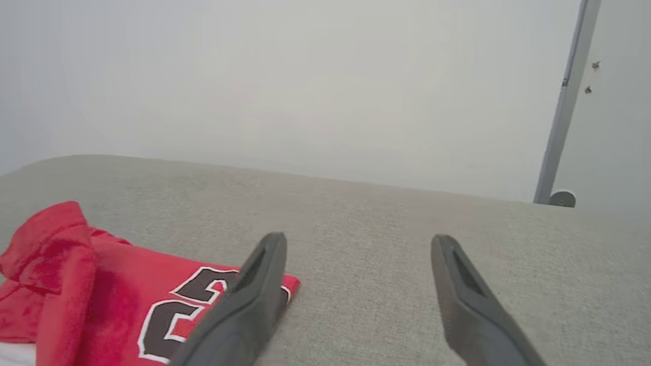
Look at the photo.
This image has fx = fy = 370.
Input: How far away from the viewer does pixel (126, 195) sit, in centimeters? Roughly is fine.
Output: It's about 47cm away.
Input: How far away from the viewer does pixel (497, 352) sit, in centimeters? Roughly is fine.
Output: It's about 7cm away.
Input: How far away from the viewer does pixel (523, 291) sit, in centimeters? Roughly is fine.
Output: It's about 28cm away.
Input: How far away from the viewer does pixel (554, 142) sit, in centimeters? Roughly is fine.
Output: It's about 55cm away.
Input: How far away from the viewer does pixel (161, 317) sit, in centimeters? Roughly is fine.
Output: It's about 24cm away.
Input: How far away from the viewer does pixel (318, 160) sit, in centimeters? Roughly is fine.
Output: It's about 71cm away.
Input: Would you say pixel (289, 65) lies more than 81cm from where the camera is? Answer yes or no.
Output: No.
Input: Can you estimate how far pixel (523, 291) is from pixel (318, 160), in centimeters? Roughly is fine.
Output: Best guess: 48cm.
